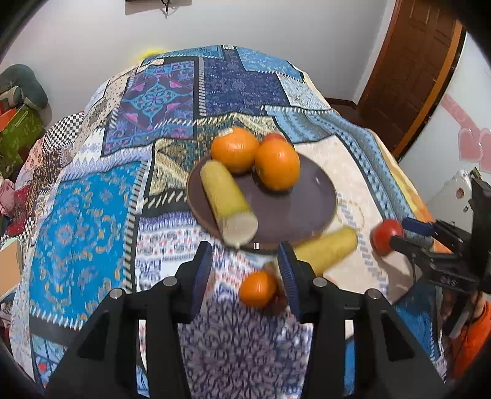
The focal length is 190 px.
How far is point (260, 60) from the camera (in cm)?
46.4
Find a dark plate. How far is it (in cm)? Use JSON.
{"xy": [297, 215], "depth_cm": 22.5}
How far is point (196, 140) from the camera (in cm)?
31.3
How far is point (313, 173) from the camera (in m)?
0.27
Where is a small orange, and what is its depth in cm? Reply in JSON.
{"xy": [276, 160], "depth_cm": 21.3}
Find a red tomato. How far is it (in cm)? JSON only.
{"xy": [389, 227], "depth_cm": 18.9}
